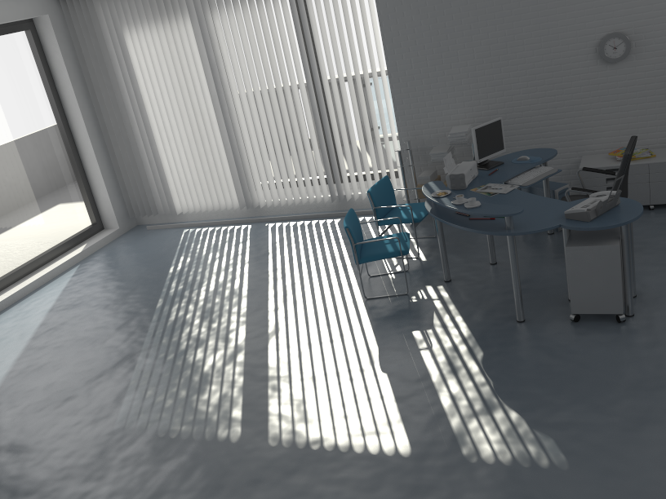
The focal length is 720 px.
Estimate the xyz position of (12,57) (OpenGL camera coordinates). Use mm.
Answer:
(-3926, 2354, -8865)

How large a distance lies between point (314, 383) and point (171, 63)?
17.4ft

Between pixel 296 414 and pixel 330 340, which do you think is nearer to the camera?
pixel 296 414

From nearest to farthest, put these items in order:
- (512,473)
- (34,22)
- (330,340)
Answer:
(512,473), (330,340), (34,22)

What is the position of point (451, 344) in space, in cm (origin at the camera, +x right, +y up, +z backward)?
(89, -71, -540)

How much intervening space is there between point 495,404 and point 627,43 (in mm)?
4093

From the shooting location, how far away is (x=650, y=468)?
12.4ft

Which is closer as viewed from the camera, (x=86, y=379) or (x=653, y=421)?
(x=653, y=421)

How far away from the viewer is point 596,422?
4.23m

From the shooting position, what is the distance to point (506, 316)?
5630 mm

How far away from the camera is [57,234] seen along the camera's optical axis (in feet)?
30.8

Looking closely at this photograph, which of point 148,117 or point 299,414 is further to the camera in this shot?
point 148,117

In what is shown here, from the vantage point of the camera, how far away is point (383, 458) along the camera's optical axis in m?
4.30

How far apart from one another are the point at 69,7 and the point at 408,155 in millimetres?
4681

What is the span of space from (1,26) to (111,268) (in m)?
3.17

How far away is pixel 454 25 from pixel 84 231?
551cm

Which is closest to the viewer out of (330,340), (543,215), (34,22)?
(543,215)

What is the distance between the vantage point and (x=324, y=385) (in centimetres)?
522

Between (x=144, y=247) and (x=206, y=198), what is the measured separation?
3.36 feet

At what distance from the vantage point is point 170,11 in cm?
868

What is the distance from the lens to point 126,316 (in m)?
7.20

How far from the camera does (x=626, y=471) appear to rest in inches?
150

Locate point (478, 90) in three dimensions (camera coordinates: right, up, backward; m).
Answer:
(1.52, 1.65, -7.62)
